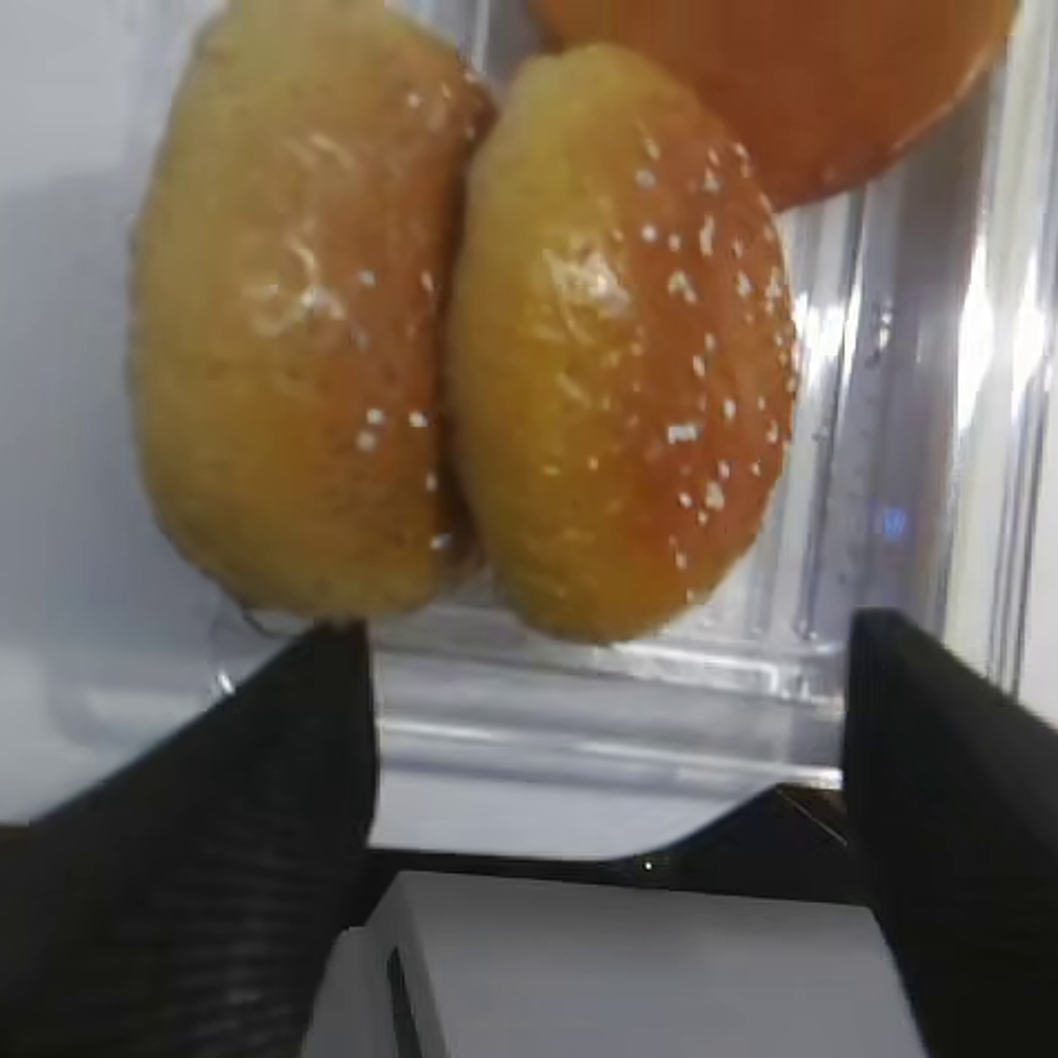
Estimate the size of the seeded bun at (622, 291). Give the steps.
Real size ≈ 9.0 cm
Endpoints: (622, 50), (622, 641)
Size in the image = 641 - 50 = 591 px
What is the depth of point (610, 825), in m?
0.225
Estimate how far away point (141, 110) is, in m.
0.209
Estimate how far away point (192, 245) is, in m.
0.130
